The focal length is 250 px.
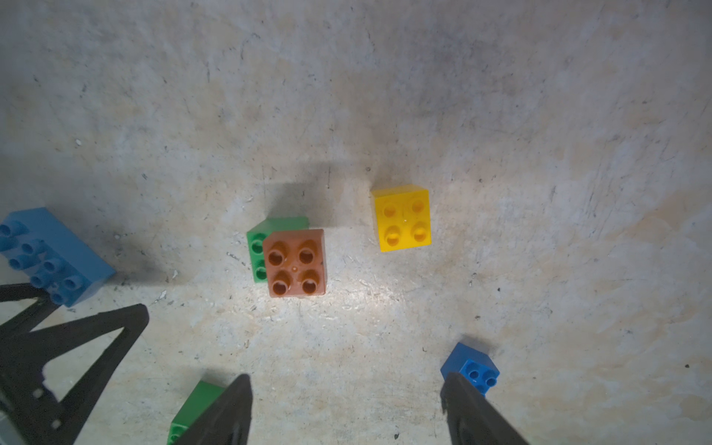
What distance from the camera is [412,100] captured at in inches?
6.56

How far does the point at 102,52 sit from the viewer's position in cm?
15.9

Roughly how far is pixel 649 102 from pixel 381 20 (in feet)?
0.61

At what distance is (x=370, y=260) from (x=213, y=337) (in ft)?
0.49

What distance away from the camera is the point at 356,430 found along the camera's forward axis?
244mm

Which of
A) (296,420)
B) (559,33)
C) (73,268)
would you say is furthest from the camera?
(296,420)

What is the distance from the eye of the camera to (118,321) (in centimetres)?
15.1

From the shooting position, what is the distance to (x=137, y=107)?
0.17m

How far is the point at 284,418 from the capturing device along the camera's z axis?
0.24 metres

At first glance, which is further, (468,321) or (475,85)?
(468,321)

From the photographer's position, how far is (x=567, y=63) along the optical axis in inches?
6.34

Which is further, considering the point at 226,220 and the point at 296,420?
the point at 296,420

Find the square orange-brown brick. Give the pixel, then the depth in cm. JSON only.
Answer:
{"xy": [296, 262], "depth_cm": 13.6}

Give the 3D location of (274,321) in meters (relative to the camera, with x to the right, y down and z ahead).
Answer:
(-0.066, 0.067, 0.211)

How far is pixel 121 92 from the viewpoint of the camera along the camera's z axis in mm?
165

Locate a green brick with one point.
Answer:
(256, 246)

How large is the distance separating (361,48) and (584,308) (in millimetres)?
259

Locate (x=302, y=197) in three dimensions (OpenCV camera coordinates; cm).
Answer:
(-3.7, -2.6, 18.4)

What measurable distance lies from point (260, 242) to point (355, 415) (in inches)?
7.41
